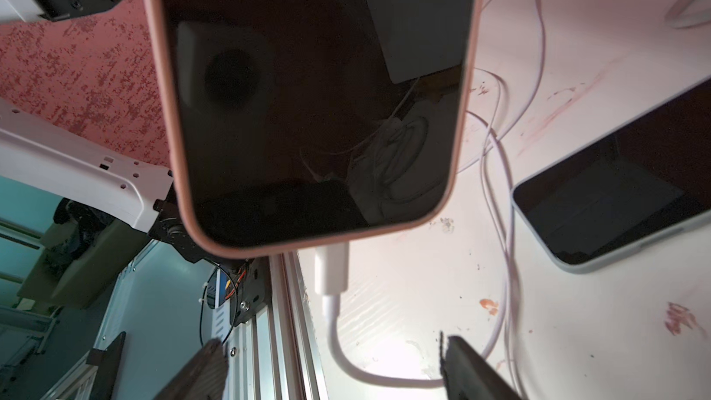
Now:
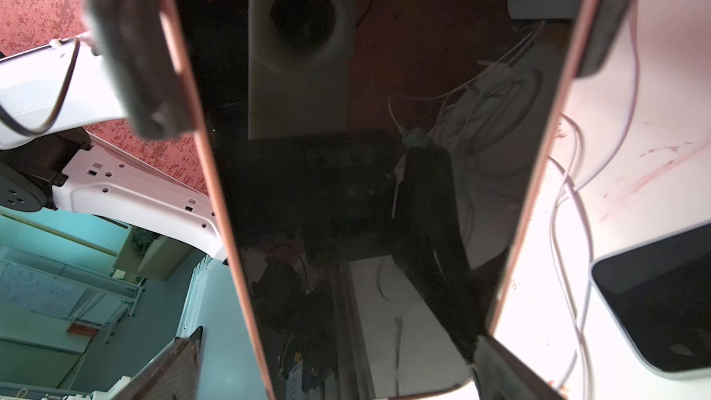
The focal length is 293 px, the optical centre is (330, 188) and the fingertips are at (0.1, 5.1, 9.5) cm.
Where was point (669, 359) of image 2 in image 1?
[576, 254]
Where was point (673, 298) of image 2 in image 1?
[576, 203]
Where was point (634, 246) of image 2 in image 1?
[546, 168]
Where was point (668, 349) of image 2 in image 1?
[575, 247]
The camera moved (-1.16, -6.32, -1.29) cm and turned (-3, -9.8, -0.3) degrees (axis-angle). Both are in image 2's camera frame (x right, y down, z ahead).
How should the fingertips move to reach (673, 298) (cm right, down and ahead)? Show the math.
In image 1: (576, 203)
Lens distortion: small
With the camera's turn undone = (576, 203) rotated by (3, 9.8, 0.3) degrees = (676, 191)
Disparity in y = 191 - 298 = -107 px
Pixels from centre = 191 - 188 = 3 px
Depth = (focal length × move down - pixels from centre × move ahead) / disparity = (293 × (-6.32) - 3 × (-1.29)) / (-107) = (-1851.76 - (-3.87)) / (-107) = -1847.89 / (-107) = 17.3 cm
Right of the camera ≈ 20.4 cm
Down from the camera ≈ 6.1 cm
Offset = (right, down, depth) - fingertips = (20.4, 6.1, 17.3) - (0.1, 5.1, 9.5) = (20.3, 1.0, 7.8) cm
Between the fingers? no
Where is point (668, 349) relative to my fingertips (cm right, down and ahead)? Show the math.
In image 1: (575, 247)
Lens distortion: small
With the camera's turn undone = (575, 247) rotated by (3, 9.8, 0.3) degrees = (672, 242)
Disparity in y = 242 - 349 = -107 px
Pixels from centre = 242 - 188 = 54 px
Depth = (focal length × move down - pixels from centre × move ahead) / disparity = (293 × (-6.32) - 54 × (-1.29)) / (-107) = (-1851.76 - (-69.66)) / (-107) = -1782.1 / (-107) = 16.7 cm
Right of the camera ≈ 19.4 cm
Down from the camera ≈ 8.7 cm
Offset = (right, down, depth) - fingertips = (19.4, 8.7, 16.7) - (0.1, 5.1, 9.5) = (19.3, 3.6, 7.2) cm
Between the fingers? no
